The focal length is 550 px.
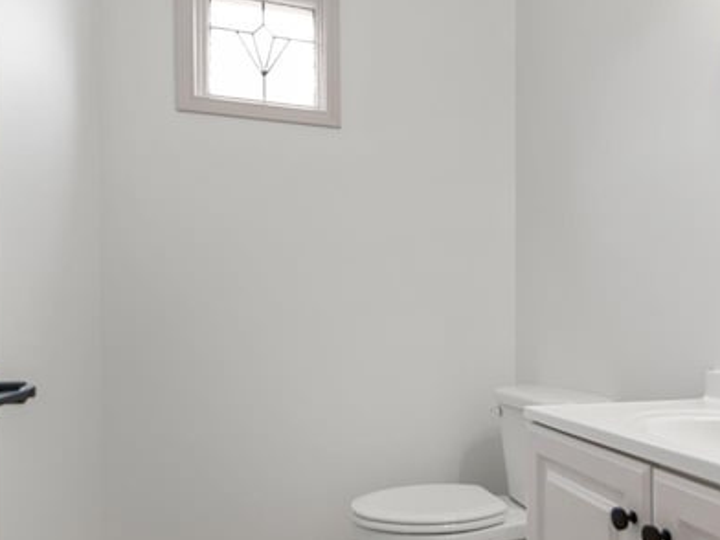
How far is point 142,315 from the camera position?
6.41ft

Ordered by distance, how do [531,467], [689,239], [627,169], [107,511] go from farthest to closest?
1. [107,511]
2. [627,169]
3. [689,239]
4. [531,467]

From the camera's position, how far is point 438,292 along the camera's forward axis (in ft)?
7.14

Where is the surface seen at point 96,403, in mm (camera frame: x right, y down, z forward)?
(-839, 435, 1841)

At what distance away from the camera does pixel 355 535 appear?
5.21ft

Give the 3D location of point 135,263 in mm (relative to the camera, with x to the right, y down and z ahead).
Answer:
(-753, -14, 1966)

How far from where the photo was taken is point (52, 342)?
1.48 m

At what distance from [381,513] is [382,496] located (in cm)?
15

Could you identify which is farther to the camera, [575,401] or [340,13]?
[340,13]

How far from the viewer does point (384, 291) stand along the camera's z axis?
2.13m

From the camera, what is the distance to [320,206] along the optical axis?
211cm

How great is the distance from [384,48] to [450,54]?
275 mm

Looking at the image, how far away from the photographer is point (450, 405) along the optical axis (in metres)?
2.14

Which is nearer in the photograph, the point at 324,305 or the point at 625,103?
the point at 625,103

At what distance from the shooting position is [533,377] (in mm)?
2046

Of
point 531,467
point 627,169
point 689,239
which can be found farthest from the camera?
point 627,169

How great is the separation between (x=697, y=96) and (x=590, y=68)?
50cm

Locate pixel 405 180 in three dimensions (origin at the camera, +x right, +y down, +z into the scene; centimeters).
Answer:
(19, -34, 219)

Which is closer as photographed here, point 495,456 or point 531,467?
point 531,467

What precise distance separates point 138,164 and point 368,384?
112cm

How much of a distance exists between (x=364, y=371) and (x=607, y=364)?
885 millimetres

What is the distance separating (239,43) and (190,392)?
4.30ft

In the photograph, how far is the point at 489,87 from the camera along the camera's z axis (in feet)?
7.54
